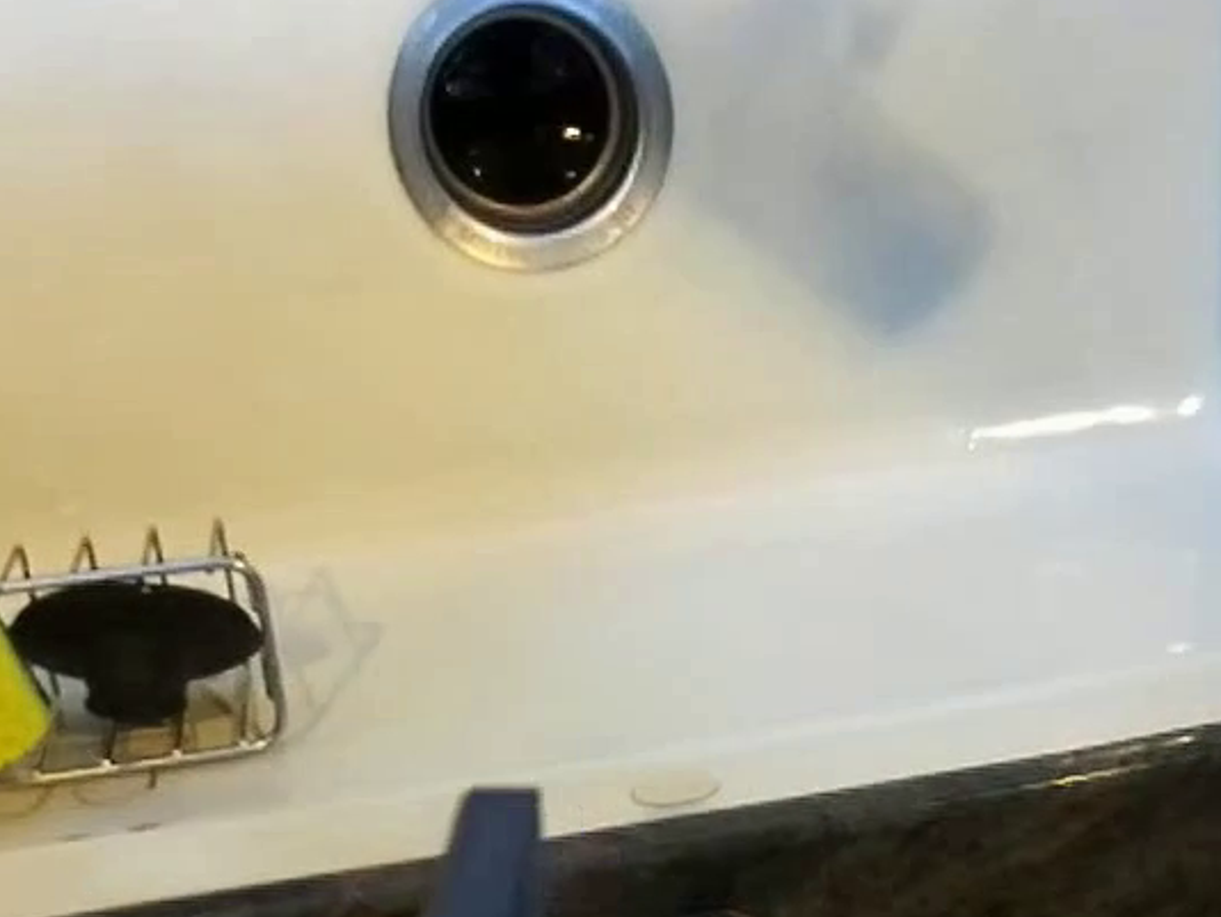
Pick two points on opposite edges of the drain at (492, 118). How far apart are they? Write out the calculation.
Actual size: about 11.0 cm
Edges: (392, 118), (671, 118)
Size in pixels = 671 - 392 = 279 px
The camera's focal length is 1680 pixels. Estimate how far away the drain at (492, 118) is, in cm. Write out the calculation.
Distance from the camera = focal length * actual size / size in pixels = 1680 * 11.0 / 279 = 66.2 cm
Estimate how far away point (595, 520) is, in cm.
71.8
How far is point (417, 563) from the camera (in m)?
0.703
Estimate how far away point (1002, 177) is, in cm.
69.6
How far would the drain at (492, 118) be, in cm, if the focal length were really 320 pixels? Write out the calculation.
Distance from the camera = focal length * actual size / size in pixels = 320 * 11.0 / 279 = 12.6 cm
